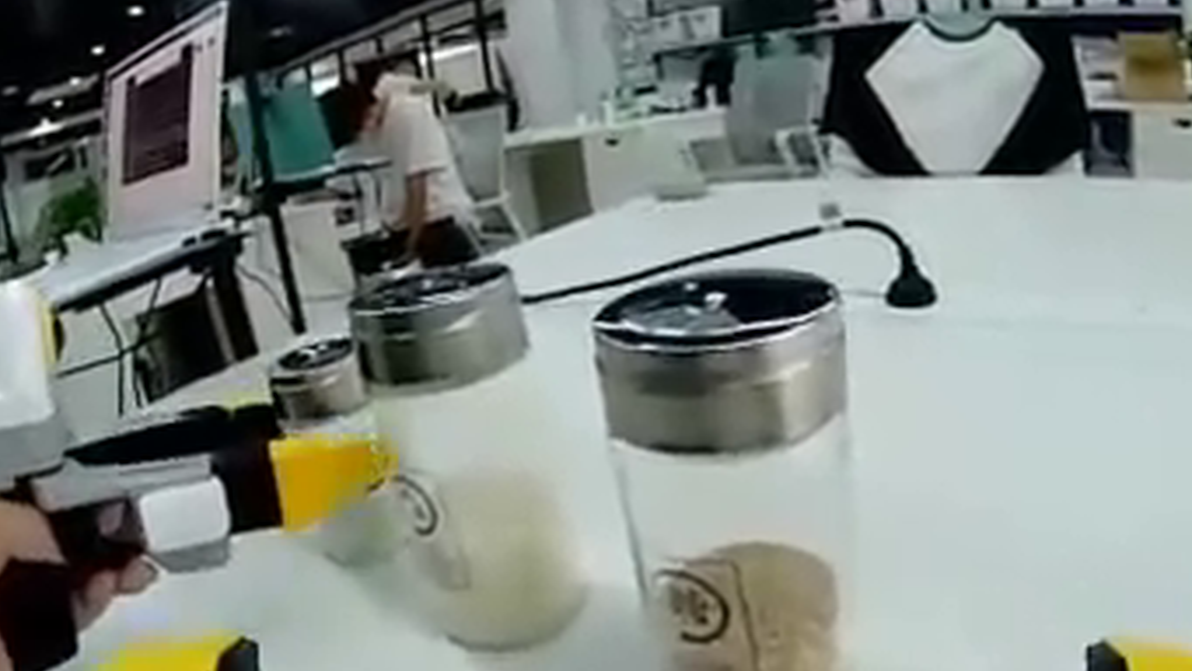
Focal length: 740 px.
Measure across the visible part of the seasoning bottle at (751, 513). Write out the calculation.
Real span ≈ 4.7 cm
Edge pixels: (631, 529), (846, 502)
Span in the image = √((846 − 631)² + (529 − 502)²) = 217 px
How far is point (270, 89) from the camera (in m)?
1.640
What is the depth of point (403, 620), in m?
0.245
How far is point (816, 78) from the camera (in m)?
3.354
